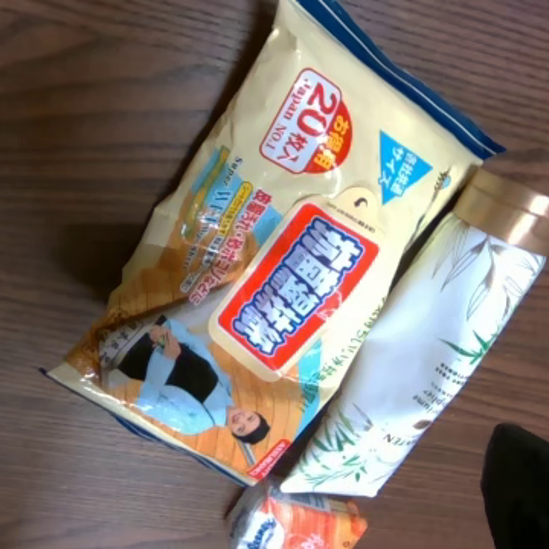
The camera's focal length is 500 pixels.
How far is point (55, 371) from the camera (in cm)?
21.0
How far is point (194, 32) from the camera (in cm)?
22.2
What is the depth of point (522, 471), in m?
0.082
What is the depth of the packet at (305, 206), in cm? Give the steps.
Physical span ~ 19.7 cm
Endpoints: (153, 439), (395, 69)
Span in the image = sqrt((395 - 153)**2 + (439 - 69)**2) = 442 px
Depth = focal length * physical span / span in the image = 500 * 19.7 / 442 = 22.3 cm
